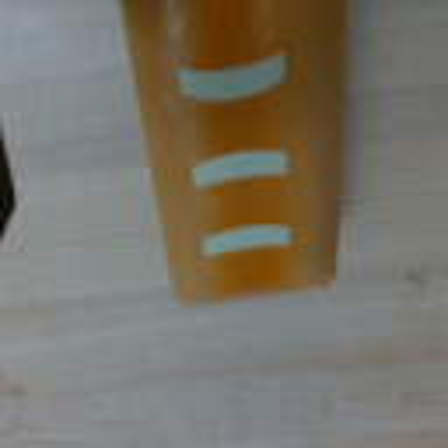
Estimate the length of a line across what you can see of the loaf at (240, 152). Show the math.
Physical span ≈ 4.4 cm
Edges: (148, 152), (341, 152)
Apparent span = 341 − 148 = 193 px
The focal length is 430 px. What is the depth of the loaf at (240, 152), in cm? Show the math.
Distance = focal length × physical span / apparent span = 430 × 4.4 / 193 = 9.8 cm
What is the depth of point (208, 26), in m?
0.082
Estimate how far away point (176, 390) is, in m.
0.170
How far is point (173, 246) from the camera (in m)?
0.109
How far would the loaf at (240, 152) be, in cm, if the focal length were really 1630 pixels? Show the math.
Distance = focal length × physical span / apparent span = 1630 × 4.4 / 193 = 37.2 cm
